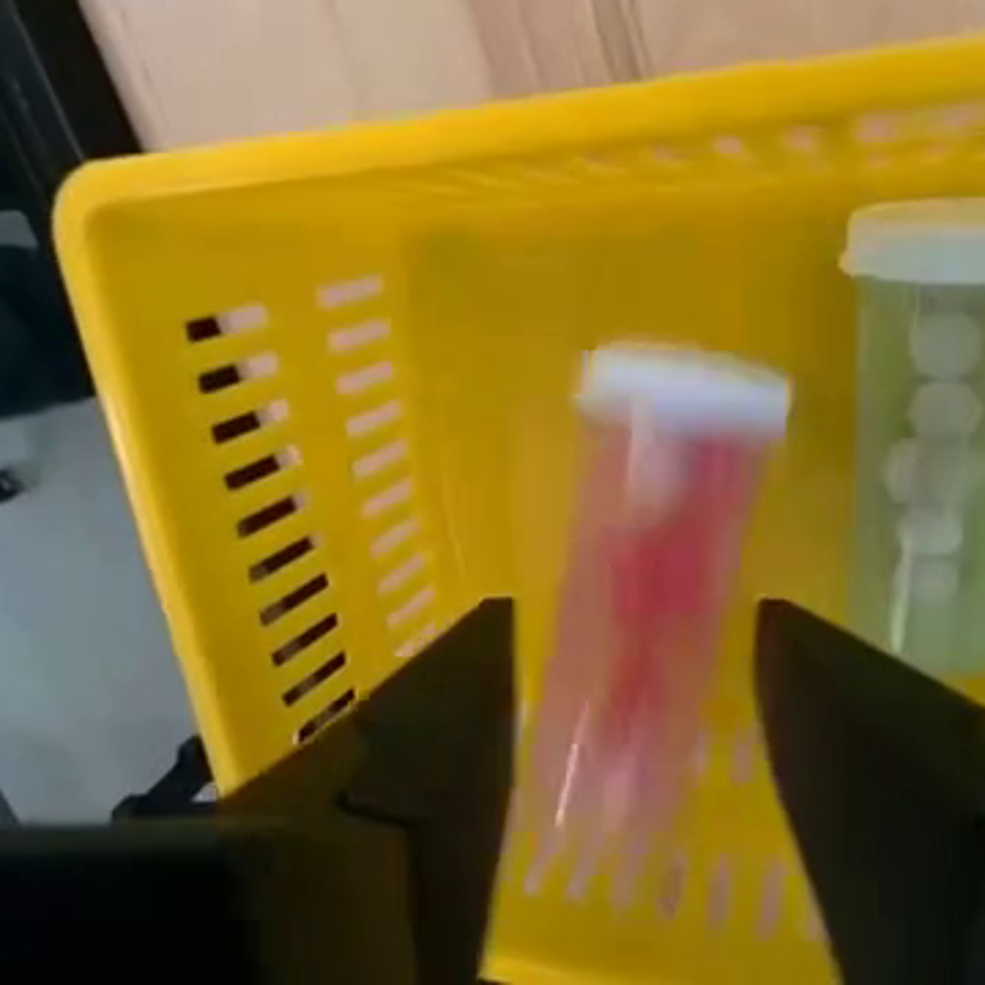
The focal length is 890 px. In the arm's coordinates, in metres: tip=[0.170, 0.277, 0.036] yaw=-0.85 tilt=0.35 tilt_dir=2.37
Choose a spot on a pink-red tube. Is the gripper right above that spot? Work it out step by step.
Pink-red tube: pixel (633, 592)
Going straight down, the gripper lands at: (676, 591)
Offset right in the image ~ -0.006 m
Offset up in the image ~ 0.000 m
Image right, in the arm's axes = (cos(yaw), sin(yaw)) = (cos(-0.85), sin(-0.85)) = (0.660, -0.751)
Image up, in the arm's axes = (-sin(yaw), cos(yaw)) = (0.751, 0.660)
Move = offset right * image right + offset up * image up = -0.006 * (0.660, -0.751) + 0.000 * (0.751, 0.660) = (-0.004, 0.005) m
Goal = tip + move = (0.170, 0.277) + (-0.004, 0.005) = (0.166, 0.282) m
Distance to move = sqrt((-0.004)**2 + 0.005**2) = 0.006 m
Lined up (within 0.02 m)? 0.006 < 0.02, so yes
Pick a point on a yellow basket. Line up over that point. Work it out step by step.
Yellow basket: pixel (239, 411)
Going straight down, the gripper lands at: (676, 591)
Offset right in the image ~ -0.060 m
Offset up in the image ~ 0.022 m
Image right, in the arm's axes = (cos(yaw), sin(yaw)) = (cos(-0.85), sin(-0.85)) = (0.660, -0.751)
Image up, in the arm's axes = (-sin(yaw), cos(yaw)) = (0.751, 0.660)
Move = offset right * image right + offset up * image up = -0.060 * (0.660, -0.751) + 0.022 * (0.751, 0.660) = (-0.023, 0.060) m
Goal = tip + move = (0.170, 0.277) + (-0.023, 0.060) = (0.147, 0.337) m
Distance to move = sqrt((-0.023)**2 + 0.060**2) = 0.064 m
Lined up before moving (within 0.02 m)? 0.064 >= 0.02, so no
